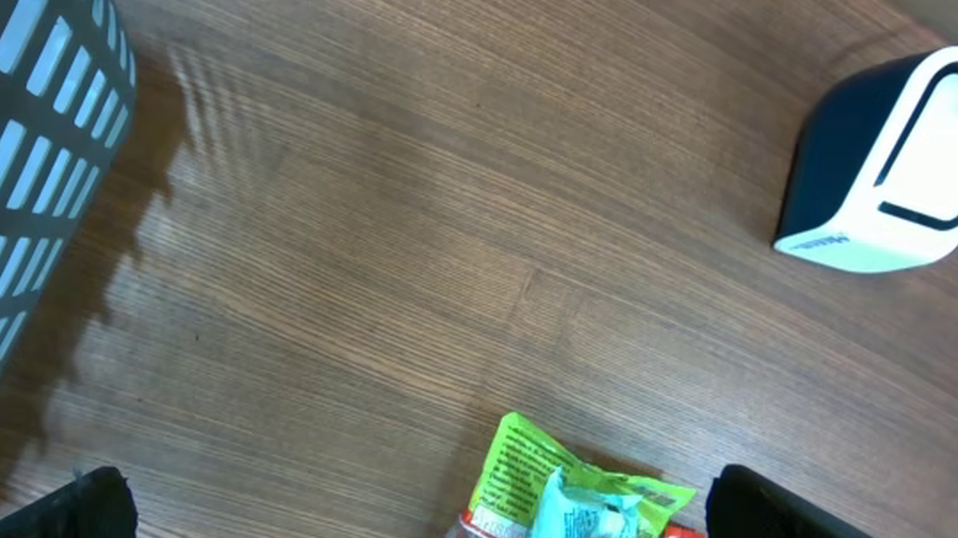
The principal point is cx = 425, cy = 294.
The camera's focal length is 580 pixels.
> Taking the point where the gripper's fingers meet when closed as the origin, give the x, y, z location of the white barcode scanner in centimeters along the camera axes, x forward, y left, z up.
(23.1, -26.8, 9.9)
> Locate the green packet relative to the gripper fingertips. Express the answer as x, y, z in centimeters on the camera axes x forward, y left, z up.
(24.2, -6.1, -6.0)
